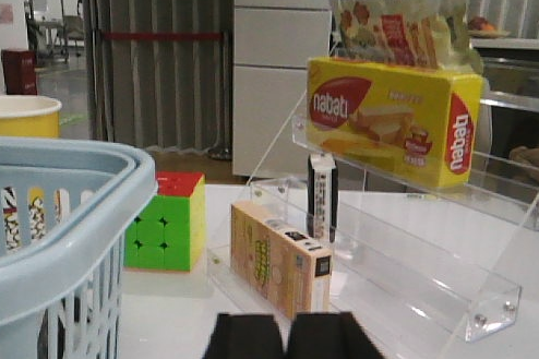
the orange carton located at [402, 120] est. width (m) = 0.092
true distance the basket located at [25, 311] to the orange carton located at [402, 120] (m) = 0.356
